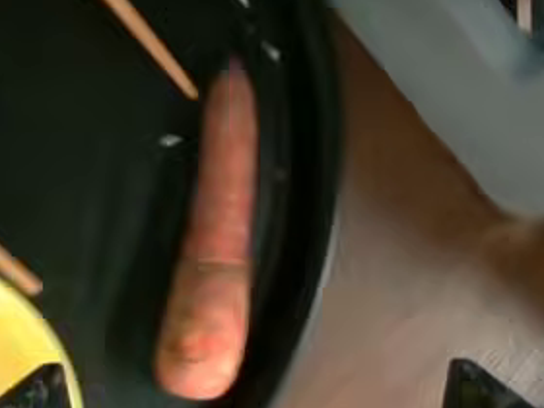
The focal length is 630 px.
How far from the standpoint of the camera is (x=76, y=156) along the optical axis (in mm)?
237

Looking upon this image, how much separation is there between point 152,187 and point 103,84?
0.143ft

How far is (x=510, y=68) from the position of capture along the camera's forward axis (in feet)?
0.725

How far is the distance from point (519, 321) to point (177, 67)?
189 mm

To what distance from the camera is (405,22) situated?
0.239 m

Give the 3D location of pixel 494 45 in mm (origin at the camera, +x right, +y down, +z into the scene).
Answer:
(78, -56, 219)

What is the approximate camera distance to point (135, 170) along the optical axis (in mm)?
242

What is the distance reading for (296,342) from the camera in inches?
9.44

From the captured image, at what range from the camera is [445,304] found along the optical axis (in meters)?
0.280

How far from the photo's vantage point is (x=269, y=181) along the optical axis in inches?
10.05

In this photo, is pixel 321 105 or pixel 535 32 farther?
pixel 321 105

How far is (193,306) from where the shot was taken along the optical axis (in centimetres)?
22.1

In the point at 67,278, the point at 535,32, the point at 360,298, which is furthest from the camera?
the point at 360,298

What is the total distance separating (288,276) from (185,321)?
0.049 meters

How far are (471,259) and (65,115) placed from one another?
18.3 cm

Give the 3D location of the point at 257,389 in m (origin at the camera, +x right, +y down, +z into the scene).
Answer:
(-0.006, 0.070, 0.242)

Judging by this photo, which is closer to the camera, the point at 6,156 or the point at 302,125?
the point at 6,156

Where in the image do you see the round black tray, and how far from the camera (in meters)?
(290, 55), 0.255 meters
